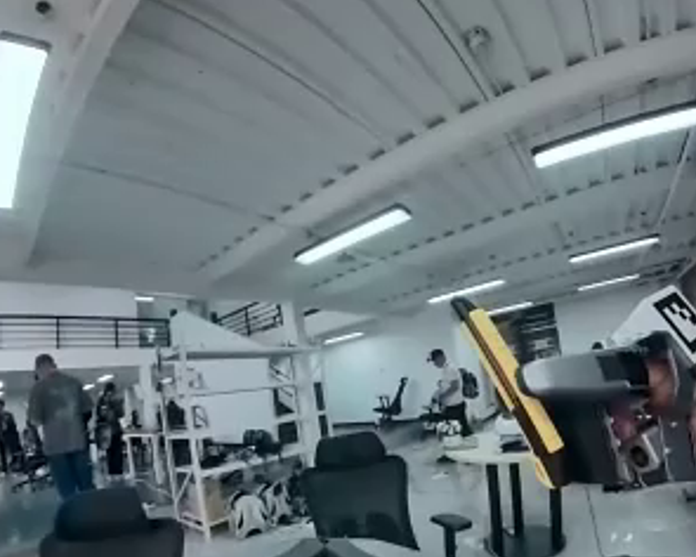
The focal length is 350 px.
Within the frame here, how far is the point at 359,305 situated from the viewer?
17.168 ft

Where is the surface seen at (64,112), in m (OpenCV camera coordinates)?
(-1.321, -0.882, 1.430)

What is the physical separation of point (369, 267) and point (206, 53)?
3664mm

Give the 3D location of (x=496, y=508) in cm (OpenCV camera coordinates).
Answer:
(102.8, 146.9, 196.2)

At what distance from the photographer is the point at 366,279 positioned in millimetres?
5278

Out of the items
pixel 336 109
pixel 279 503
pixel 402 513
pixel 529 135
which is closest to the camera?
pixel 402 513

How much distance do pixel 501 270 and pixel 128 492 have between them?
5758 mm

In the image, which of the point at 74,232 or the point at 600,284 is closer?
the point at 74,232

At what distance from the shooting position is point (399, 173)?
273.0cm

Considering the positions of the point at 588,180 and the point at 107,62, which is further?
the point at 588,180

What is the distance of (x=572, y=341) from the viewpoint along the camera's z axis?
17.390 ft

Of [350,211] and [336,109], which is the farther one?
[350,211]

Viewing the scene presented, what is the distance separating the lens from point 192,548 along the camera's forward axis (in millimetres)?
2383

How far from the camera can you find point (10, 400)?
18.645ft

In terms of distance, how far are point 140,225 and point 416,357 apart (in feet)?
13.163

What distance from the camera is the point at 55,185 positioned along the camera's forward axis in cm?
213.1

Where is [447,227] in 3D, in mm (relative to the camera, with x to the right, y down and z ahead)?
(1152, -611, 4229)

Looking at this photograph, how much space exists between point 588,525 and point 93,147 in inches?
169.34

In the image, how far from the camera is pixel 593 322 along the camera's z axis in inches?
205.82

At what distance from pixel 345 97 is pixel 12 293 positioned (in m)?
8.240

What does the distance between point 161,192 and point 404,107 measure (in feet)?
6.086

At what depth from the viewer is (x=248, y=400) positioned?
6205mm

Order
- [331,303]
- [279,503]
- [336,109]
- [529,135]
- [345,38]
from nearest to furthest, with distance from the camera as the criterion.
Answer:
[345,38]
[336,109]
[529,135]
[279,503]
[331,303]
